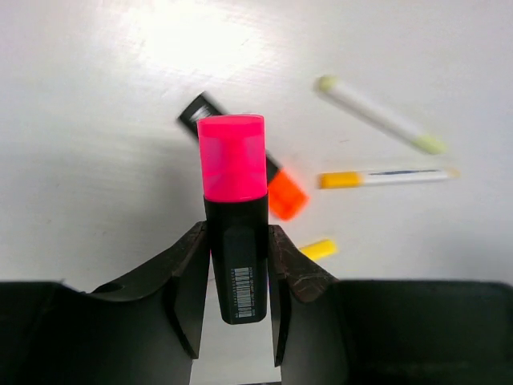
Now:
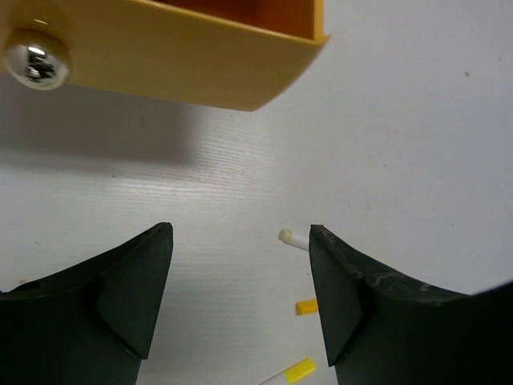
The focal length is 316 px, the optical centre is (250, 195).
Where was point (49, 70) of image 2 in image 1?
moved
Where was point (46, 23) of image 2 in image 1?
out of view
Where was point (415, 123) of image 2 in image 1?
out of view
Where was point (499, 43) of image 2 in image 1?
out of view
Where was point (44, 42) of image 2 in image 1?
out of view
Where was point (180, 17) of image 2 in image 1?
moved
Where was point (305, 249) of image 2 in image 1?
[348, 107]
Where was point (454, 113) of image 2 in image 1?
out of view
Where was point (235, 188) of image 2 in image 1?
[265, 0]
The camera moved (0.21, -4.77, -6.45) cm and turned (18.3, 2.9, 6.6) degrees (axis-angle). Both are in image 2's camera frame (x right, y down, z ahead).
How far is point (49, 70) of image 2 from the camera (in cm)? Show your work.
Same point in image 1: it moved, so can't triangulate
Depth by eye: about 12.3 cm
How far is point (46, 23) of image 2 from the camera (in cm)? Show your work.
Same point in image 1: out of view, so can't triangulate
Depth by eye: about 11.3 cm
